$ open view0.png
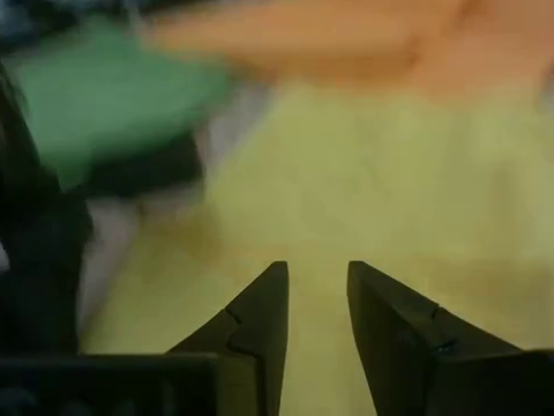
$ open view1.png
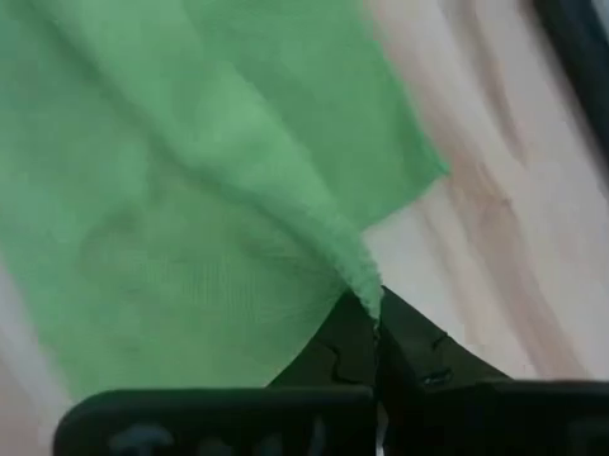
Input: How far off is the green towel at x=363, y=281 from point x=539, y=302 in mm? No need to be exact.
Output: 168
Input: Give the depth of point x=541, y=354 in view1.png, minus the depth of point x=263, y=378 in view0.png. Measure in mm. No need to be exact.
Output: 164
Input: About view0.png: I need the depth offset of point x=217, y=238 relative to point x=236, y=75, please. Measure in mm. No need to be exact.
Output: -102
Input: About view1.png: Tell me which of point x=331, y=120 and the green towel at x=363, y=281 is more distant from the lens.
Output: point x=331, y=120
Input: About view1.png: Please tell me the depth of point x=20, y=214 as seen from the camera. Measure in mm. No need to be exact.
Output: 185
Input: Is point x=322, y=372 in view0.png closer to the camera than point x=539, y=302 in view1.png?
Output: yes
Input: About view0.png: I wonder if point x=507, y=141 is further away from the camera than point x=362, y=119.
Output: no
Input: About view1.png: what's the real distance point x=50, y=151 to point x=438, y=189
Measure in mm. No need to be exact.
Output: 184
